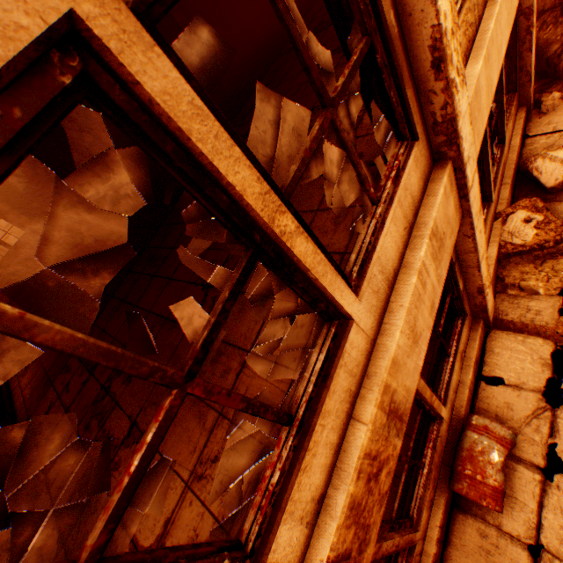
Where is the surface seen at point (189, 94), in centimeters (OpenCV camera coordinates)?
(-26, -53, 80)

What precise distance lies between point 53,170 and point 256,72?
6.48 metres

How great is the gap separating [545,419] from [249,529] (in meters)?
4.36

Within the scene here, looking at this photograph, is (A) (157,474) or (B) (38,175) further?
(B) (38,175)

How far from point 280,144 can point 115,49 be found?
4257mm

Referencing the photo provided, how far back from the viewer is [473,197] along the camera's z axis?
2740mm

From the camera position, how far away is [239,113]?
269 inches

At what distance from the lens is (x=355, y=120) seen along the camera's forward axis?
11.9 feet

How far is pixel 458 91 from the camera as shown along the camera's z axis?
2.04 meters

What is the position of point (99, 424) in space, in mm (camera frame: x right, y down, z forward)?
(-2138, 1682, 3312)

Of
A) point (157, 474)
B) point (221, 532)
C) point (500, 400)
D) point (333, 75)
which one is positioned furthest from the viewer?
point (333, 75)

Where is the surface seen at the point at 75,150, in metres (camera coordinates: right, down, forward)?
(-4.86, -3.08, 6.64)

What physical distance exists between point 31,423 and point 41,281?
7375mm

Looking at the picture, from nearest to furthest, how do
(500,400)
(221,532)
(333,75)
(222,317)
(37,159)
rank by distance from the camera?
(222,317)
(221,532)
(500,400)
(333,75)
(37,159)

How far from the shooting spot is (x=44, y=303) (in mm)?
7984

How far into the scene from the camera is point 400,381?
1.95 m

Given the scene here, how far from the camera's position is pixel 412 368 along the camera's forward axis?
210cm

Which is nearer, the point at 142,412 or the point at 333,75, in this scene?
the point at 142,412

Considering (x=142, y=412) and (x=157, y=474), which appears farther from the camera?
(x=142, y=412)

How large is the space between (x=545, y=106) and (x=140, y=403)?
29.3 ft

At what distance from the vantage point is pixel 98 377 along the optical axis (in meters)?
3.93

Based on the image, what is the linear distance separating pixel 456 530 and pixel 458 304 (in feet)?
9.43

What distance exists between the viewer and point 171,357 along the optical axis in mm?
3197
